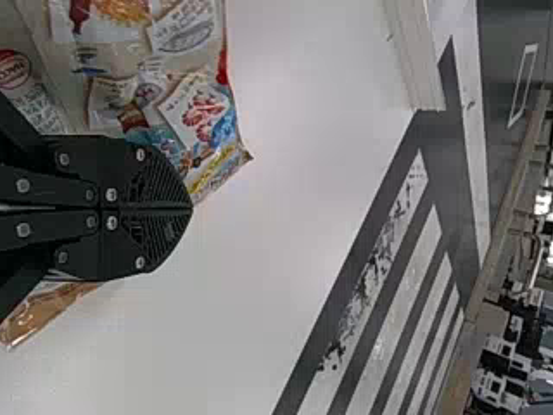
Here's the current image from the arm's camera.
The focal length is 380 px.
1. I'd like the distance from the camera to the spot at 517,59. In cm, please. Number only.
455.1
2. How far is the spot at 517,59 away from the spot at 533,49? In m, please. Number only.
1.075
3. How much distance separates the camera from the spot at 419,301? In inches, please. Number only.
136.4
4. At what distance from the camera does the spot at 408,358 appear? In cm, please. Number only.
360.4
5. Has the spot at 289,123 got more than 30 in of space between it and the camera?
no
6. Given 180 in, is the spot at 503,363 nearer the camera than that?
no
